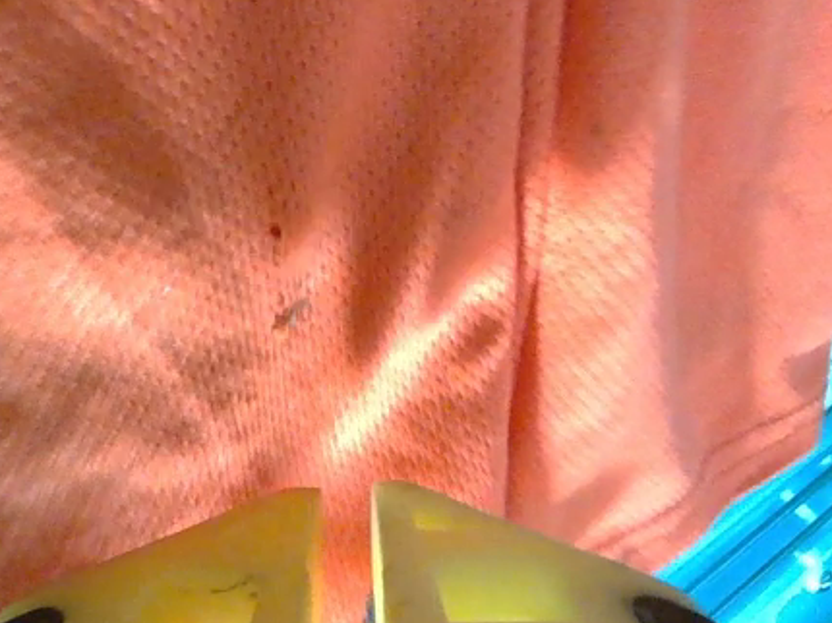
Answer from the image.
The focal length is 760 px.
the orange cloth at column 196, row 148 in-plane gripper correction (cm; use signs: + is left and up) ... [1.5, 4.8]
the orange cloth depth from viewpoint (cm) ... 7.5
